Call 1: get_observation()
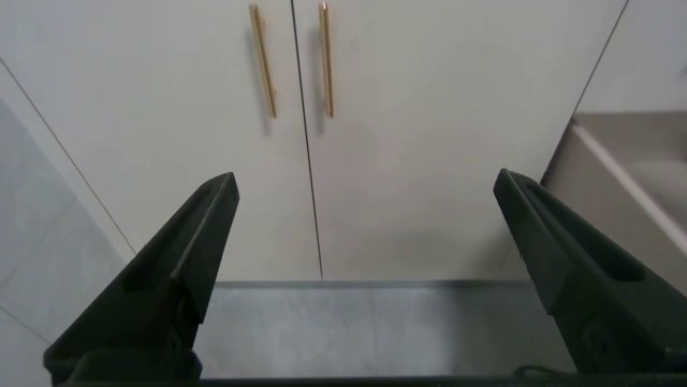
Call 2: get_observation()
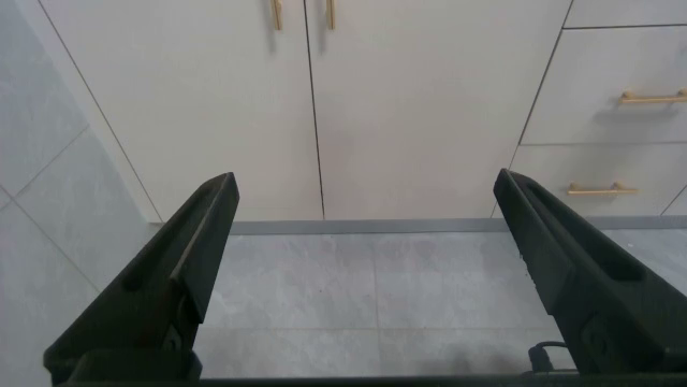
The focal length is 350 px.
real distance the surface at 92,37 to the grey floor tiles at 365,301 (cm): 76.1
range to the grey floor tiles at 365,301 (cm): 85.9
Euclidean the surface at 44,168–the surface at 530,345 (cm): 102.2
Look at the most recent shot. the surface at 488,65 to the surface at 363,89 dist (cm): 22.9
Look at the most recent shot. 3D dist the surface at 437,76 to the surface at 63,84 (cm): 67.7
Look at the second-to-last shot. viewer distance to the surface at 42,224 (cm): 57.6
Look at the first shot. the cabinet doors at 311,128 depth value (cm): 55.7
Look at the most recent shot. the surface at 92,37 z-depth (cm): 57.4
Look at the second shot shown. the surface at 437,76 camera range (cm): 63.5
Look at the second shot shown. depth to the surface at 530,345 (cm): 77.6
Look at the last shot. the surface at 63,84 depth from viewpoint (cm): 62.0
